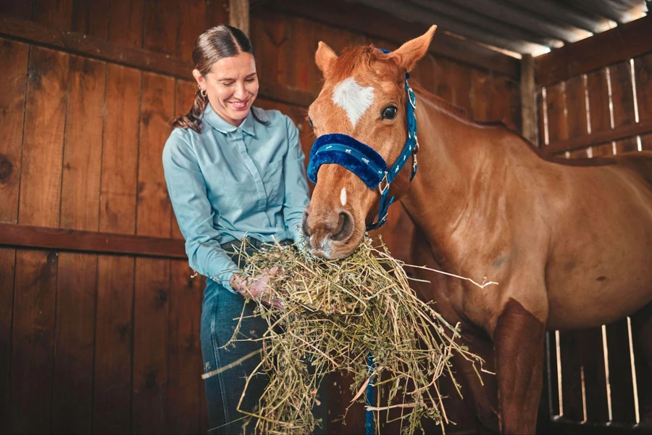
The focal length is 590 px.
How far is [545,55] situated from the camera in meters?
4.61

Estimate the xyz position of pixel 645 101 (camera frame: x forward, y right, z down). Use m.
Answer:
(3.97, 2.14, -0.77)

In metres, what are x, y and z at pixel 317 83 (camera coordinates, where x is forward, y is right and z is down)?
(3.81, -0.05, -0.86)

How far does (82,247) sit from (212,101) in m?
1.35

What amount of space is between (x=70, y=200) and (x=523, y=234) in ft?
6.98

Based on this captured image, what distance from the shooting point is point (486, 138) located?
2.63m

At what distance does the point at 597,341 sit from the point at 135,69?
3.43 metres

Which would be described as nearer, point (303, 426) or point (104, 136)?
point (303, 426)

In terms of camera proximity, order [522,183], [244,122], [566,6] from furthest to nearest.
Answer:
[566,6], [522,183], [244,122]

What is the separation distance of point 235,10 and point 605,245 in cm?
231

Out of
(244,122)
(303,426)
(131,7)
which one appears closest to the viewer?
(303,426)

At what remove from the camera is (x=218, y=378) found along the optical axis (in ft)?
5.49

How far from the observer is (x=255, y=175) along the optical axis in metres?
1.93

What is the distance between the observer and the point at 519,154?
269 centimetres

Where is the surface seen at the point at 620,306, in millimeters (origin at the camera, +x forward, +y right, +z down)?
(2898, 1440, 434)

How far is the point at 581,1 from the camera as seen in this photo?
3787mm

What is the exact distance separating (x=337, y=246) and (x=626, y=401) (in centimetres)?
320

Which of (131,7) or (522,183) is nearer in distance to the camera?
(522,183)

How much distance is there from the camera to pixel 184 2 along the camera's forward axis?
3410 millimetres

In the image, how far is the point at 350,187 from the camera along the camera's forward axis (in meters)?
1.75

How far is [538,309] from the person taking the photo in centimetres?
237

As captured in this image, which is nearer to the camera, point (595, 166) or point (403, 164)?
point (403, 164)

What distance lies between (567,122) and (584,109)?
6.1 inches
